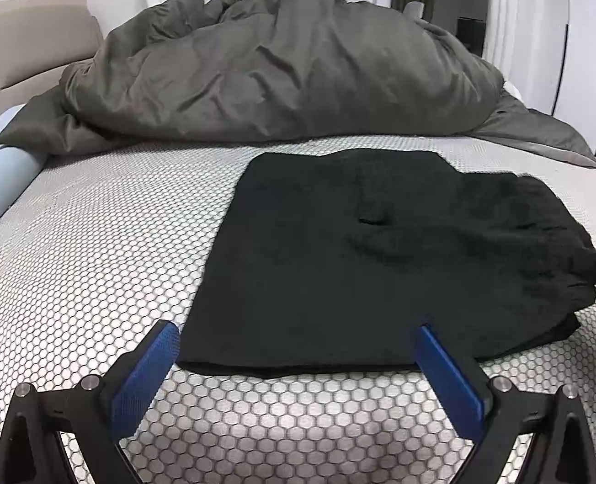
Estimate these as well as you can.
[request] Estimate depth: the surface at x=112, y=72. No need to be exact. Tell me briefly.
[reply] Estimated at 426 millimetres.
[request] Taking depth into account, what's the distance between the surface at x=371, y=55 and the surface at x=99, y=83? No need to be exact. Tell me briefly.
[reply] Just about 556 millimetres.
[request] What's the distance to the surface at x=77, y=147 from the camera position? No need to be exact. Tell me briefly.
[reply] Roughly 457 millimetres.
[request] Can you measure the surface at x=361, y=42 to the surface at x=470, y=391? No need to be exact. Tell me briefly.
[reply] roughly 577 millimetres
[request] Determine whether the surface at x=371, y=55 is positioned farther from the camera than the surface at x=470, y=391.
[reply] yes
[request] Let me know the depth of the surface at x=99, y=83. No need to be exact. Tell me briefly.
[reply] Maybe 411 millimetres.
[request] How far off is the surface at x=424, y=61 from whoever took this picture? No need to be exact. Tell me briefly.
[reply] It's roughly 453 millimetres from the lens.
